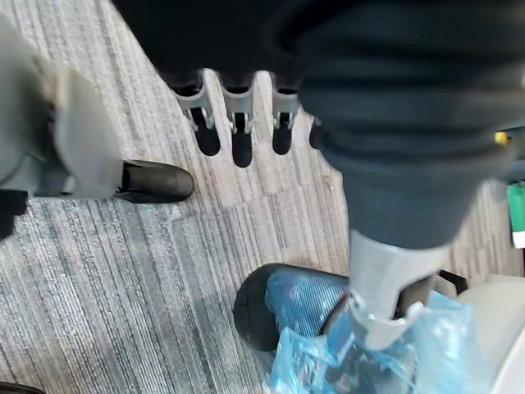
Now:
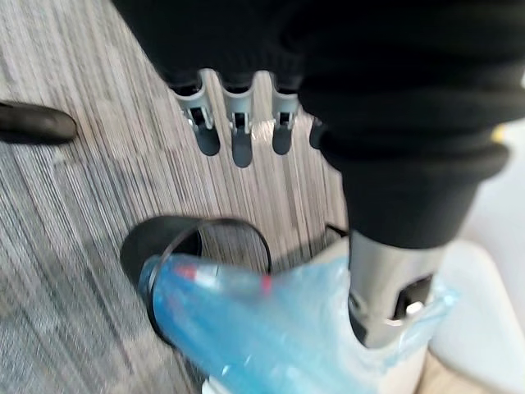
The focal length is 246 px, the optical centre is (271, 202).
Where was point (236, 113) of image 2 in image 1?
on the gripper
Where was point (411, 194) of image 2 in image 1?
on the gripper
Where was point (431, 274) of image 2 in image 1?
on the gripper
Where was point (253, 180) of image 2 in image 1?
hidden
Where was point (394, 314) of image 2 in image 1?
on the gripper
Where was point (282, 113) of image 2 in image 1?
on the gripper
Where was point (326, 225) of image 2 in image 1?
hidden
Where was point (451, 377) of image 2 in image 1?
out of view
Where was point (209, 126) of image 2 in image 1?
on the gripper
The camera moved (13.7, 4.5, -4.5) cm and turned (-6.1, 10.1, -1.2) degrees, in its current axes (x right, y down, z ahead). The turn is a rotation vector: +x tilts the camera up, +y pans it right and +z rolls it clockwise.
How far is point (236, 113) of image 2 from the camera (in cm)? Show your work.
In image 1: it moves with the camera, so can't triangulate
Depth by eye: about 13.7 cm
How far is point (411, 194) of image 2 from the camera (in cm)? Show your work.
In image 1: it moves with the camera, so can't triangulate
Depth by eye: about 5.0 cm
